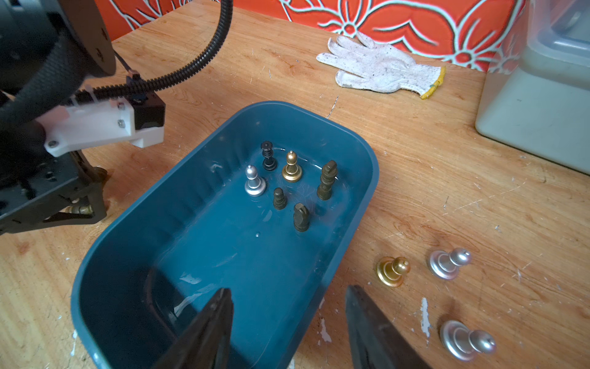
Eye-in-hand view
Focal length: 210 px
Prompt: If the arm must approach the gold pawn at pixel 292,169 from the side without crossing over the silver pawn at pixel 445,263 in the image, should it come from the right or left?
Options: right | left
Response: left

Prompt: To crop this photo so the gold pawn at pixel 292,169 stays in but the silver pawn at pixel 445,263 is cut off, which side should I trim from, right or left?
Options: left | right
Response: right

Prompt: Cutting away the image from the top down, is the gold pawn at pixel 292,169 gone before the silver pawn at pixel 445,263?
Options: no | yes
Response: yes

